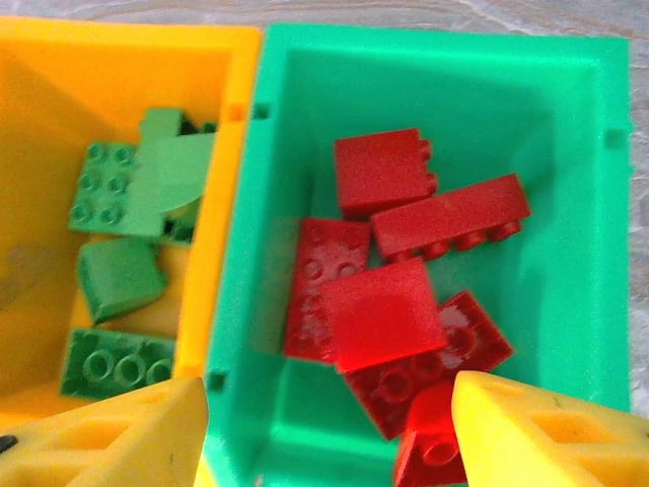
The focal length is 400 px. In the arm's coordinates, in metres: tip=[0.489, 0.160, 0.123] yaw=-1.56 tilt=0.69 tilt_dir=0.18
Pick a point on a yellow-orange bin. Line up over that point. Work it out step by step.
Yellow-orange bin: at (30, 132)
Going straight down, the gripper lands at: (349, 375)
Error right in the image ≈ -0.147 m
Error up in the image ≈ 0.110 m
Image right, in the arm's axes = (cos(yaw), sin(yaw)) = (cos(-1.56), sin(-1.56)) = (0.011, -1.000)
Image up, in the arm's axes = (-sin(yaw), cos(yaw)) = (1.000, 0.011)
Move = error right · image right + error up · image up = -0.147 · (0.011, -1.000) + 0.110 · (1.000, 0.011) = (0.108, 0.148) m
Target = tip + move = (0.489, 0.160) + (0.108, 0.148) = (0.597, 0.308) m
Distance to move = √(0.108² + 0.148²) = 0.183 m
Lined up before the move (within 0.02 m)? 0.183 ≥ 0.02, so no
